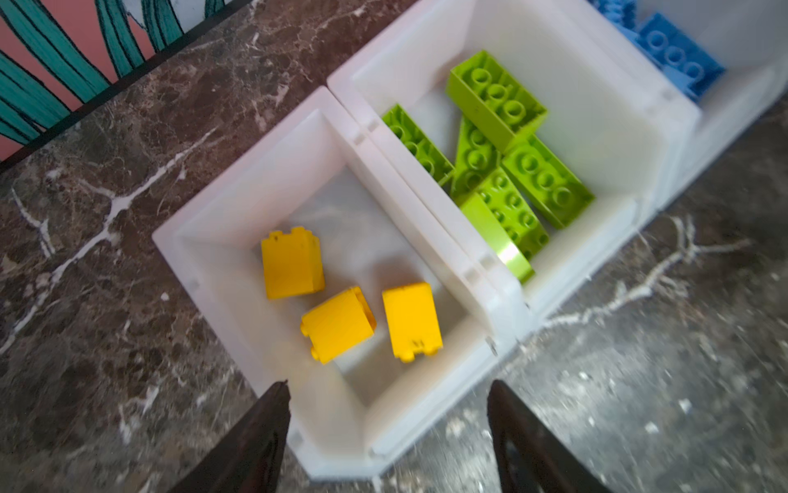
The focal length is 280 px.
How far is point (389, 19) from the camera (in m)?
0.24
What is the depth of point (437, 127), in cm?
22.4
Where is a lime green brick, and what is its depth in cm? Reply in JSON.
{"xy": [546, 180], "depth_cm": 20.8}
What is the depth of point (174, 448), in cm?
21.0
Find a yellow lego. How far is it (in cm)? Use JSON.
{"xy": [291, 252], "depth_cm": 18.8}
